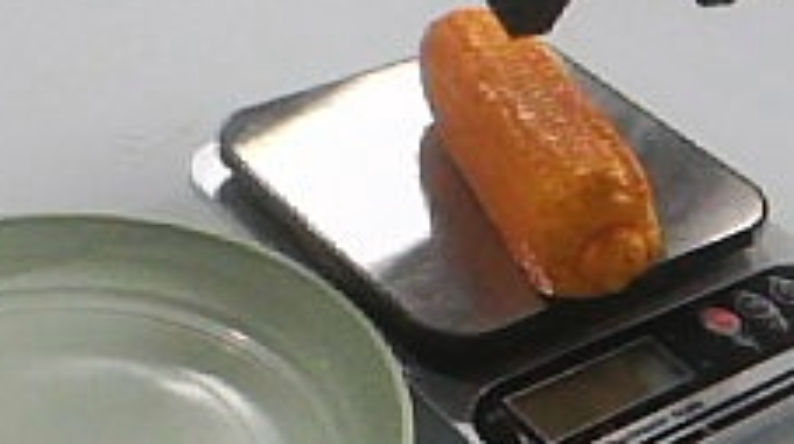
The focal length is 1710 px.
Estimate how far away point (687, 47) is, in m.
0.708
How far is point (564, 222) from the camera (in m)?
0.471
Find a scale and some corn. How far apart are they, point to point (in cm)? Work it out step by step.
Scale: pixel (585, 400), depth ≈ 47.7 cm
Corn: pixel (554, 173), depth ≈ 47.8 cm
Gap in the image plane ≈ 6.4 cm
Depth gap = 47.8 - 47.7 = 0.1 cm
Straight-line distance = √(gap in the image plane² + depth gap²) = √(6.4² + 0.1²) = 6.4 cm
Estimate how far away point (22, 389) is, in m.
0.488
